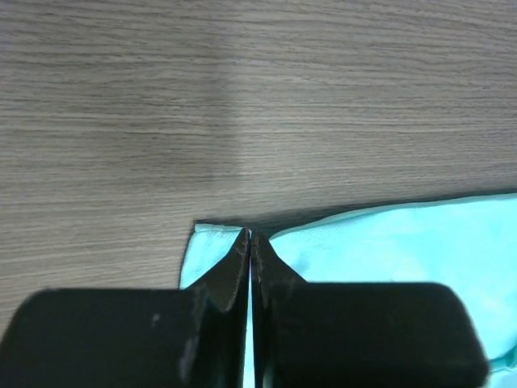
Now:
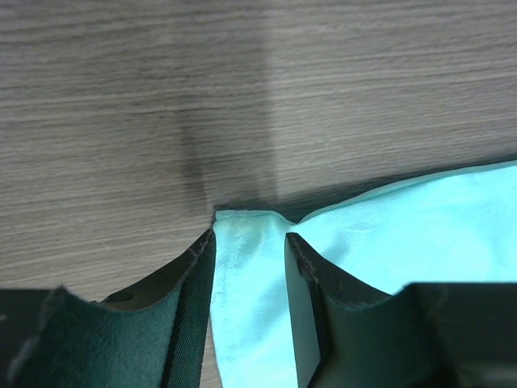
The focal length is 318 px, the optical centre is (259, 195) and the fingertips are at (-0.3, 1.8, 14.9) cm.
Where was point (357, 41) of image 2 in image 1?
[325, 92]
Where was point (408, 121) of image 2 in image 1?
[363, 160]
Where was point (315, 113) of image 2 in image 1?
[287, 147]
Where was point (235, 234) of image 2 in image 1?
[211, 246]
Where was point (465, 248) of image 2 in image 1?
[406, 272]
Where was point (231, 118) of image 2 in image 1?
[215, 144]
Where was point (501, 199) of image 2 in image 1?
[437, 231]
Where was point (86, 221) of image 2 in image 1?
[72, 225]
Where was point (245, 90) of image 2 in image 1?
[230, 122]
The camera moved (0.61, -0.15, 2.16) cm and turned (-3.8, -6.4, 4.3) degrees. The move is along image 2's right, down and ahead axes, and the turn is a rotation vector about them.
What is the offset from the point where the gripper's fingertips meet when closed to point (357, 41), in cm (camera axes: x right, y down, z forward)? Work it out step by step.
Same point in image 1: (325, 92)
Lens distortion: small
Without the rotation = (325, 92) rotated by (3.8, 6.4, -4.3) degrees = (356, 58)
Parallax in y = 58 - 41 = 17 px
Pixels from centre = 58 - 195 = -137 px
Depth = (focal length × move down - pixels from centre × move ahead) / parallax = (318 × (-0.15) - (-137) × 2.16) / 17 = (-47.7 - (-295.92)) / 17 = 248.22 / 17 = 14.6 cm
Right of the camera = (x - centre x) × depth / focal length = (357 - 259) × 14.6 / 318 = 4.5 cm
Down from the camera = (y - centre y) × depth / focal length = (41 - 195) × 14.6 / 318 = -7.1 cm
Offset = (right, down, depth) - fingertips = (4.5, -7.1, 14.6) - (-0.3, 1.8, 14.9) = (4.8, -8.9, -0.3) cm
Would closing now pinch that exact spot? no
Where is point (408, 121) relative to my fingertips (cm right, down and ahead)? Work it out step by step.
Same point in image 1: (363, 160)
Lens distortion: small
Without the rotation = (363, 160) rotated by (3.8, 6.4, -4.3) degrees = (401, 127)
Parallax in x = 401 - 408 = -7 px, too small to triangulate
Estimated depth ≈ 16.3 cm
Right of the camera = (x - centre x) × depth / focal length = (408 - 259) × 16.3 / 318 = 7.6 cm
Down from the camera = (y - centre y) × depth / focal length = (121 - 195) × 16.3 / 318 = -3.8 cm
Offset = (right, down, depth) - fingertips = (7.6, -3.8, 16.3) - (-0.3, 1.8, 14.9) = (7.9, -5.6, 1.4) cm
Would closing now pinch that exact spot? no
